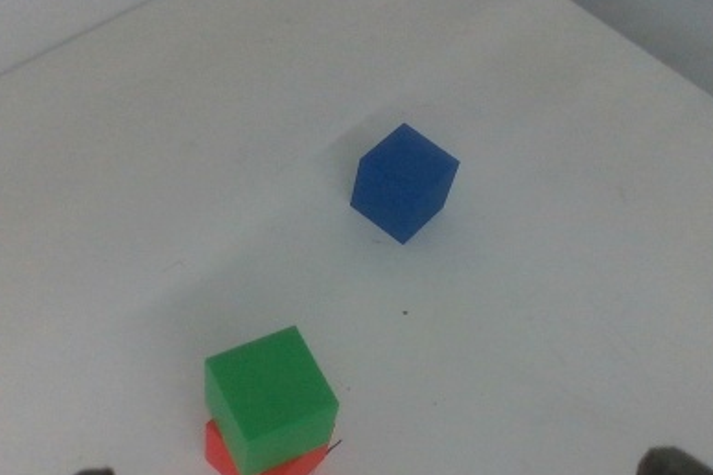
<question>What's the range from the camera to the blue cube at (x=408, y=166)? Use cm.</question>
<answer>~58.3cm</answer>
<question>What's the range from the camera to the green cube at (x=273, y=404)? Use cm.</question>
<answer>~40.8cm</answer>
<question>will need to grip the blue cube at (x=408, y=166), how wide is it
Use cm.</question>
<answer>~6.8cm</answer>
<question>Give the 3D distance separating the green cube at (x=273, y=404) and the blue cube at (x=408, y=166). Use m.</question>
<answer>~0.241m</answer>
